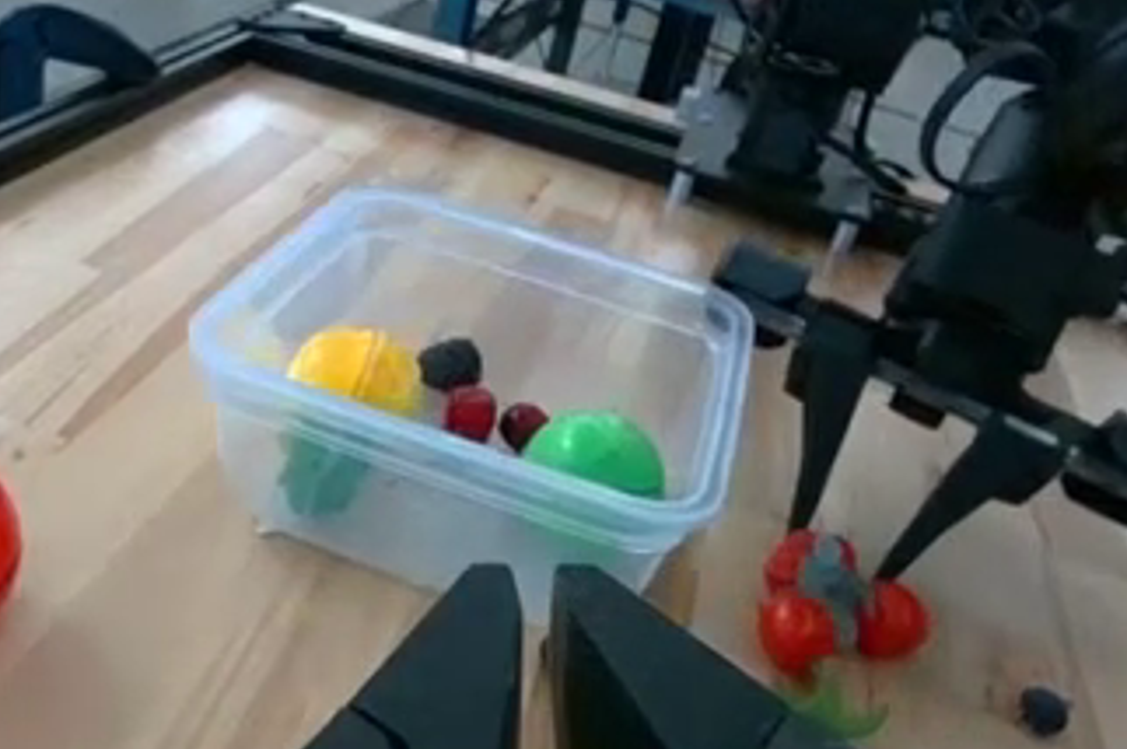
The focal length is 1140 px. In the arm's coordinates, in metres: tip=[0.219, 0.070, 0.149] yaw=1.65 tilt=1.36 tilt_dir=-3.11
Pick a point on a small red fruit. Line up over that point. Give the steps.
Small red fruit: pixel (467, 397)
Where the gripper would land: below the picture
Error right in the picture: about 0.024 m
Error up in the picture: about 0.284 m
Picture right, in the arm's axes = (cos(yaw), sin(yaw)) = (cos(1.65), sin(1.65)) = (-0.079, 0.997)
Picture up, in the arm's axes = (-sin(yaw), cos(yaw)) = (-0.997, -0.079)
Move = error right * picture right + error up * picture up = 0.024 * (-0.079, 0.997) + 0.284 * (-0.997, -0.079) = (-0.285, 0.001) m
Target = tip + move = (0.219, 0.070) + (-0.285, 0.001) = (-0.066, 0.071) m
Distance to move = sqrt((-0.285)^2 + 0.001^2) = 0.285 m
Lined up to begin with (within 0.02 m)? 0.285 >= 0.02, so no
